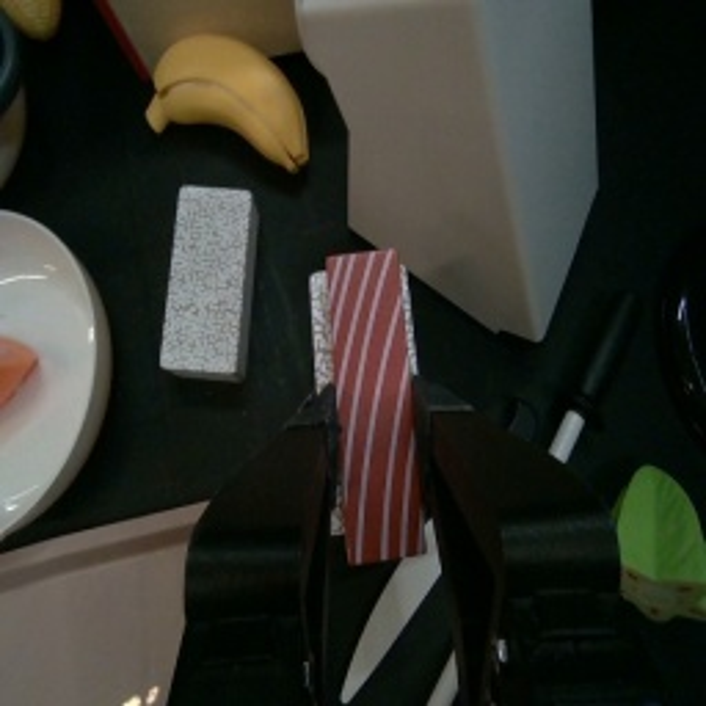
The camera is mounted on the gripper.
(1) To put the white oval dish at pixel (51, 301) dead centre, is aiming the camera a bit more to the left the correct fix?
[a] no
[b] yes
Solution: [b] yes
(2) Looking at this photo directly, which side of the picture is the white oval dish at pixel (51, 301) on, right or left?
[a] right
[b] left
Solution: [b] left
(3) Taking image rows numbered from the top, is the row of the banana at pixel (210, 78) minus the row of the grey speckled block at pixel (208, 318) negative or positive?
[a] negative
[b] positive
Solution: [a] negative
